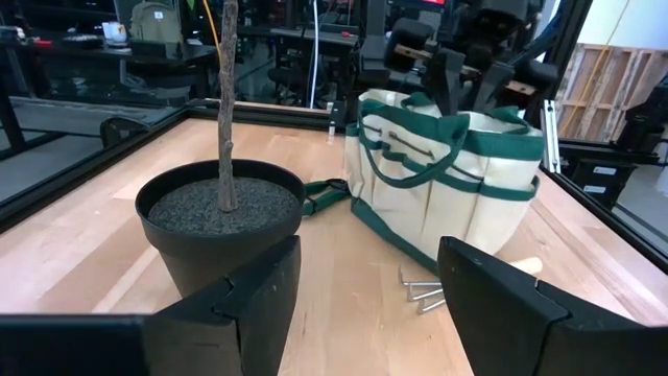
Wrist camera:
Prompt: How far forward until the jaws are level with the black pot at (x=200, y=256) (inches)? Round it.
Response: 4 in

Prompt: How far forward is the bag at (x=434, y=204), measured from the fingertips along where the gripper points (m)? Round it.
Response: 0.18 m

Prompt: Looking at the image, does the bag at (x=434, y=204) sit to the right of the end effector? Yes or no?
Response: yes

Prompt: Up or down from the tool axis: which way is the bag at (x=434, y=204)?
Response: down

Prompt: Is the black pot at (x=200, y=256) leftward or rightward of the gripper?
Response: left

